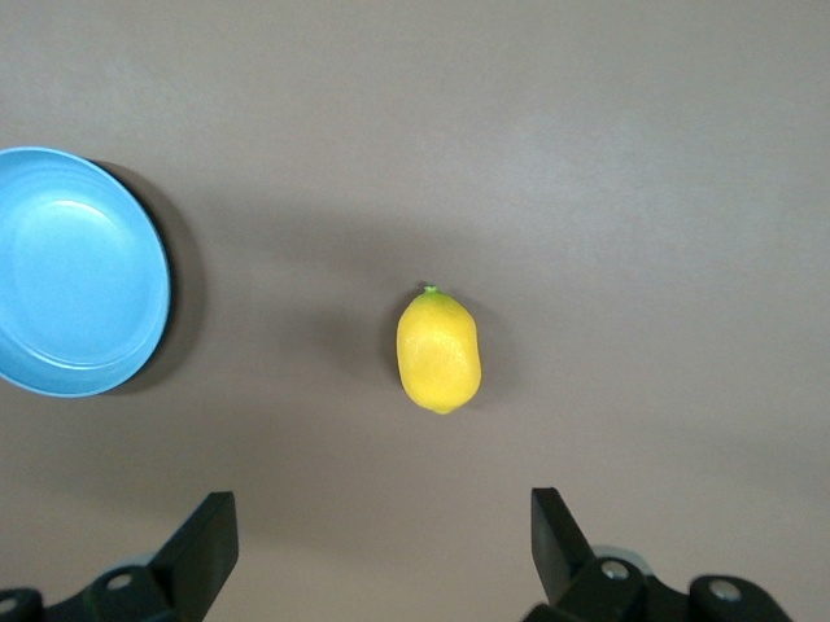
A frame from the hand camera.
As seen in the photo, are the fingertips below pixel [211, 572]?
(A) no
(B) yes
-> (A)
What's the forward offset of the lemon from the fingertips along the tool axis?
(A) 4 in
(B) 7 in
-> (B)
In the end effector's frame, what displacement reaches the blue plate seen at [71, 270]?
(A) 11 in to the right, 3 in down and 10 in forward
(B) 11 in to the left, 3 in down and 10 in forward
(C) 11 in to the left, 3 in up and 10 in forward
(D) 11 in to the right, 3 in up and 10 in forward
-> (C)
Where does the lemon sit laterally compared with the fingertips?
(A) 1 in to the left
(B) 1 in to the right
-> (B)
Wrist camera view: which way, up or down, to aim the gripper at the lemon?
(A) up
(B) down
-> (A)
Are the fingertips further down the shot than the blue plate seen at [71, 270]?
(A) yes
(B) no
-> (A)
